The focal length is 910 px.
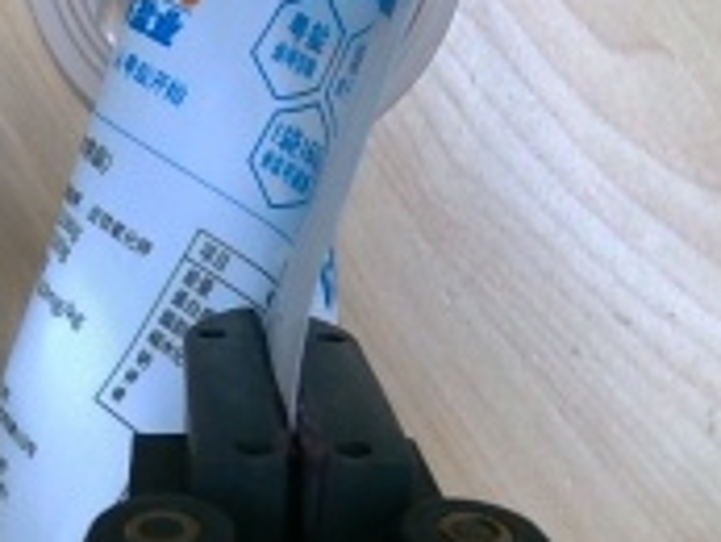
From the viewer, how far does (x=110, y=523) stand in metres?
0.068

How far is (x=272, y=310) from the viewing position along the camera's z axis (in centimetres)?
11.2

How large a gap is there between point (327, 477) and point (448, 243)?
19.2cm

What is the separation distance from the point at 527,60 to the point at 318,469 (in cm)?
21.1

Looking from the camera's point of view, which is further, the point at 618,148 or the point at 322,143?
the point at 618,148

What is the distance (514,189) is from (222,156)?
169mm

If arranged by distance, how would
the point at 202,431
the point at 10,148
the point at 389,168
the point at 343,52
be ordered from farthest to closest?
the point at 389,168
the point at 10,148
the point at 343,52
the point at 202,431

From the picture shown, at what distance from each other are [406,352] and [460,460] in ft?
0.117

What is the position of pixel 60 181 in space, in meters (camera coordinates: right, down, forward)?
(-0.083, -0.025, 0.243)

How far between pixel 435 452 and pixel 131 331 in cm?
16.6

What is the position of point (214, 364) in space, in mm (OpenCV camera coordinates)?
(-16, 10, 95)

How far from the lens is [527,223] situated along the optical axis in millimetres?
272

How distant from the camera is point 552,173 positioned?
27.3 centimetres

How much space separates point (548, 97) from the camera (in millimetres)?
272

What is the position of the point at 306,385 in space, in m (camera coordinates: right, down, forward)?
(-0.006, 0.012, 0.094)

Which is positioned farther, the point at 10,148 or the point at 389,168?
the point at 389,168

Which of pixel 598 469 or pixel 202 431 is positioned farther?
pixel 598 469

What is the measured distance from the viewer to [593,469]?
0.277 meters

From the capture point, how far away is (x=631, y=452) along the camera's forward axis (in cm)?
28.0

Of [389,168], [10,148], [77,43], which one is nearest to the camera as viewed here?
[77,43]

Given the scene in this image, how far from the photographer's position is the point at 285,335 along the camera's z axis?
102 millimetres

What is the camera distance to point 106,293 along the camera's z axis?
115 mm

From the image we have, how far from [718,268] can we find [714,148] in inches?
1.35
